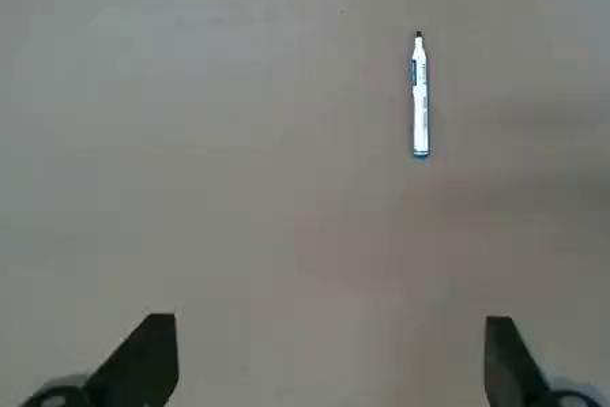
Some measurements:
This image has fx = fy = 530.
Q: The marker at x=418, y=57 — how far ahead of the fingertips along the approach axis (cm)? No need to be exact. Write numbers in words.
A: forty-three centimetres
Q: Work out how much the end effector should move sideways and vertically to point at the marker at x=418, y=57. Give it in cm. No need to be exact. Write numbers in words.
A: six centimetres to the right and ten centimetres up
